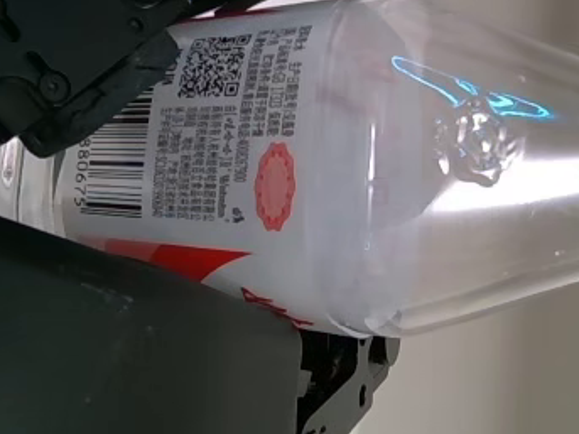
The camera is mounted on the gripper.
1. the point at [127, 352] further than 3 centimeters from cam
Reply YES or NO.
YES
2. Looking at this photo, what's the depth of the point at [142, 355]?
7.0 centimeters
3. The point at [5, 365] closer than 14 centimeters to the lens? Reply YES or NO.
YES
4. Judge whether the point at [12, 34] lies more than 20 centimeters away from the camera. Reply YES or NO.
NO
5. Is the point at [43, 37] at less than 20 centimeters from the camera? Reply YES or NO.
YES
